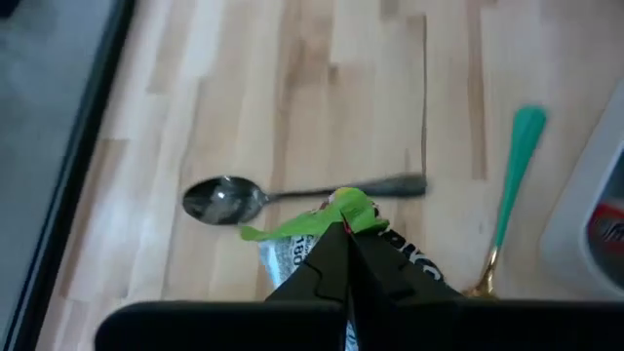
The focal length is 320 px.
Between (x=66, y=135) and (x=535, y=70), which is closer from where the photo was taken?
(x=535, y=70)

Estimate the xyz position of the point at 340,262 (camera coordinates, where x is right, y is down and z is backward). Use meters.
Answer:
(0.006, 0.020, -0.074)

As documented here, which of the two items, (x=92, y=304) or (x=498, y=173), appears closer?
(x=498, y=173)

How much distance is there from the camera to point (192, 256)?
11.22 inches

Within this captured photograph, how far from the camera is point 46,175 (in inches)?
14.02

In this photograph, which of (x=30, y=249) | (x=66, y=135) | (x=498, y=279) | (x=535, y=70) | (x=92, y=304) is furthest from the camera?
(x=66, y=135)

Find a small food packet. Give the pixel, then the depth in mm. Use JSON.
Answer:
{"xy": [293, 255], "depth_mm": 108}

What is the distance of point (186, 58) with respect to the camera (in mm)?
357

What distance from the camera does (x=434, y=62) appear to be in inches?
10.58

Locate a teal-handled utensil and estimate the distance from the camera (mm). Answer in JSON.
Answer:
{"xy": [512, 175], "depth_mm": 226}

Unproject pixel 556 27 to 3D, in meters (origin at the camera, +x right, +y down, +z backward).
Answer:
(0.191, -0.119, -0.247)

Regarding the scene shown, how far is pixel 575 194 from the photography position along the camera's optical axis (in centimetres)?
21.0

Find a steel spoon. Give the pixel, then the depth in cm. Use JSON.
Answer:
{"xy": [293, 193], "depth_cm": 27.2}

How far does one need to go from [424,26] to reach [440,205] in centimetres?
16.2

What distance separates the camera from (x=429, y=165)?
246 millimetres

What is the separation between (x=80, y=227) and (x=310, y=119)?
27.2cm

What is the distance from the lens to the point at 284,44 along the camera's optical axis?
1.057 ft

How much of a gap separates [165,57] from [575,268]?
1.416 feet

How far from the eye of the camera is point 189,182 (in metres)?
0.31

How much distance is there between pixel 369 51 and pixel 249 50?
5.06 inches
